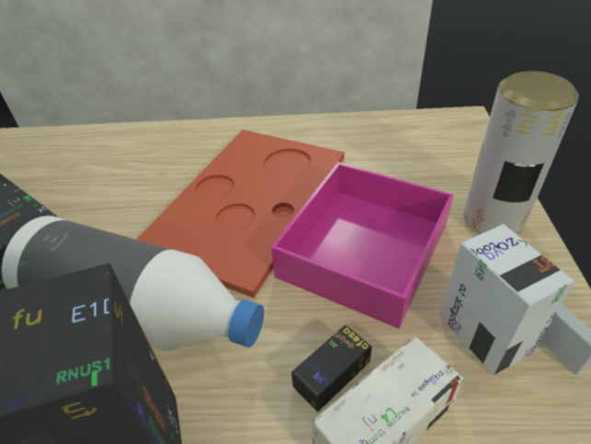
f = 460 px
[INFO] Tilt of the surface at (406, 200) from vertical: 0 degrees
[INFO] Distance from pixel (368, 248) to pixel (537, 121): 6 inches
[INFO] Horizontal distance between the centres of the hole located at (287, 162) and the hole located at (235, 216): 4 inches
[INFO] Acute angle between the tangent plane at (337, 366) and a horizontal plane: 0 degrees
